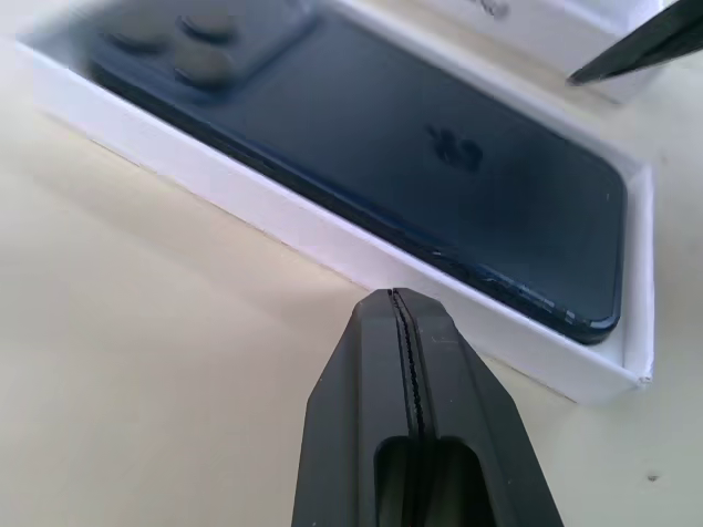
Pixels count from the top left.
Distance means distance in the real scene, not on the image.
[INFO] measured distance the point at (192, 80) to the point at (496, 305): 10 centimeters
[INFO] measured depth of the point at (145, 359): 10 centimeters
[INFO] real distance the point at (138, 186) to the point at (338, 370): 9 centimeters
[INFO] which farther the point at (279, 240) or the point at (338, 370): the point at (279, 240)
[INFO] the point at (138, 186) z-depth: 12 centimeters
